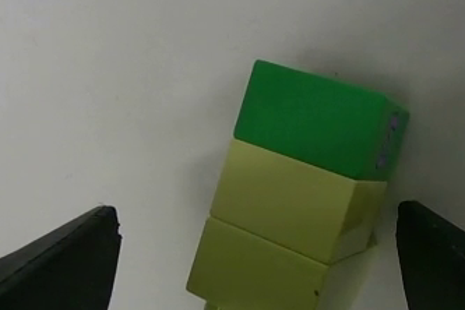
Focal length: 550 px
1. Which direction should the gripper move sideways to line up with the lime brick at 319,212?
right
2. What's the sideways direction that gets the gripper clear of the dark green brick at 331,124?
left
3. Should the dark green brick at 331,124 go down or up in the frame in order to reach the lime brick at 319,212?
down
